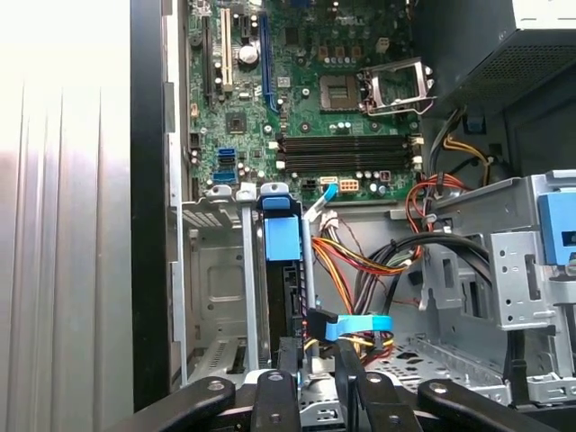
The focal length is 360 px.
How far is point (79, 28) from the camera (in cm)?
38.7
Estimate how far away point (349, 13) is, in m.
0.396
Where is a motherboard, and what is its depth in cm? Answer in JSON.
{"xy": [289, 101], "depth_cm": 37.8}
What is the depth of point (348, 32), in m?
0.392
